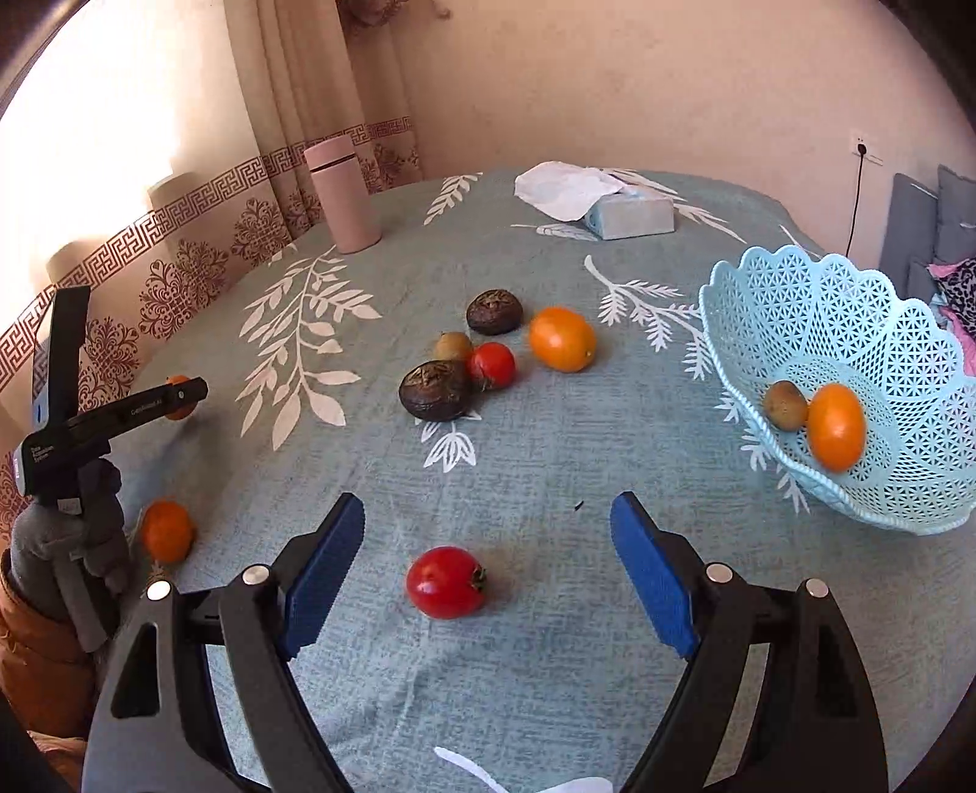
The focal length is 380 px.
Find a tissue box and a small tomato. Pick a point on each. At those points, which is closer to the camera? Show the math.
Tissue box: pixel (629, 214), depth: about 33.1 cm
Small tomato: pixel (491, 365), depth: about 21.3 cm
Compare the depths: 21.3 < 33.1
Answer: small tomato
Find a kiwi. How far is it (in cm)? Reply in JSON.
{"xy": [453, 346], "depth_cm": 23.1}
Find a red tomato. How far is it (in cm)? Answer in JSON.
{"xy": [446, 583], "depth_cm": 12.1}
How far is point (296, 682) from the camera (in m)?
0.110
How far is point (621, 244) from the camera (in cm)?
33.8
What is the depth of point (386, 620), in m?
0.131
